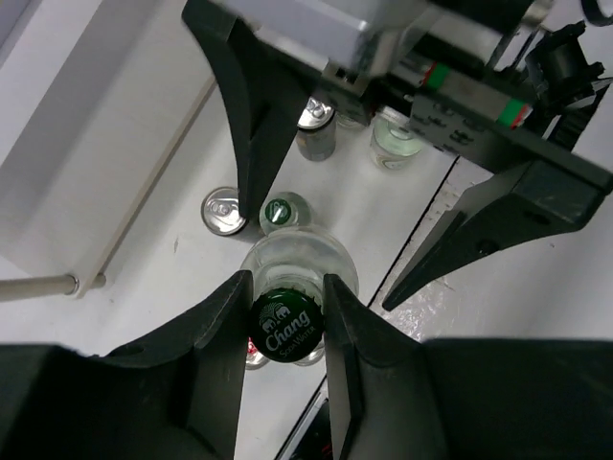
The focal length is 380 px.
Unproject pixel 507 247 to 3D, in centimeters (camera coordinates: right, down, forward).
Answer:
(7.7, 0.5, 13.9)

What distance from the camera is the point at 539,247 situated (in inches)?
20.21

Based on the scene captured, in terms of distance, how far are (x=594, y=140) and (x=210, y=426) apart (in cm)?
63.2

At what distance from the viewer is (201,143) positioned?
57.3cm

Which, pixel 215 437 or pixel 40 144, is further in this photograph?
pixel 40 144

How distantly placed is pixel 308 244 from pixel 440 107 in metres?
0.083

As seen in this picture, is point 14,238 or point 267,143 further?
point 14,238

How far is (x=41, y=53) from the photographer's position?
0.606m

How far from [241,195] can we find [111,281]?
0.455 m

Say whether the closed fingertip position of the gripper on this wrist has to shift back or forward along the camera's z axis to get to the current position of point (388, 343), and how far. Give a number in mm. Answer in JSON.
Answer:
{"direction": "back", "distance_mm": 72}

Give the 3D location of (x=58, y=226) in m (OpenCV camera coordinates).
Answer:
(-0.337, -0.012, 0.513)

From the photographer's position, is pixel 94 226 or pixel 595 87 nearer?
pixel 595 87

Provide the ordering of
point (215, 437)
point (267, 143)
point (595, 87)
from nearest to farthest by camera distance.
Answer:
1. point (215, 437)
2. point (267, 143)
3. point (595, 87)

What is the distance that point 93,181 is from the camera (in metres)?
0.514

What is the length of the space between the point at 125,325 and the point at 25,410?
592 mm

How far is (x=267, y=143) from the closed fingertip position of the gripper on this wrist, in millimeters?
76

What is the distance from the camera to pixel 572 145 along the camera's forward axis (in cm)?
51.7

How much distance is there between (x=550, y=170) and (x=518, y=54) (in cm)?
55.0

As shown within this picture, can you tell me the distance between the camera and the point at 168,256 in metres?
0.564

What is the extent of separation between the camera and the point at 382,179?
54.3 centimetres

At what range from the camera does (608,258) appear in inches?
19.77

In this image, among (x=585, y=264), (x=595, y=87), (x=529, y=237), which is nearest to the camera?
(x=529, y=237)

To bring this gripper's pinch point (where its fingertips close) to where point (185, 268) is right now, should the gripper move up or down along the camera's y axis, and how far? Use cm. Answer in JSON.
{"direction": "down", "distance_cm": 3.3}

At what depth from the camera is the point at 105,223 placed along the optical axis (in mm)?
509

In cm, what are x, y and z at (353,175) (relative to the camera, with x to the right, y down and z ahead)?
(7.5, -8.7, 54.8)

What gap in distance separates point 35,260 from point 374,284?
0.473 metres

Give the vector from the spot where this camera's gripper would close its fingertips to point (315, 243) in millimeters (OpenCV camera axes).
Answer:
(12, -13, 27)
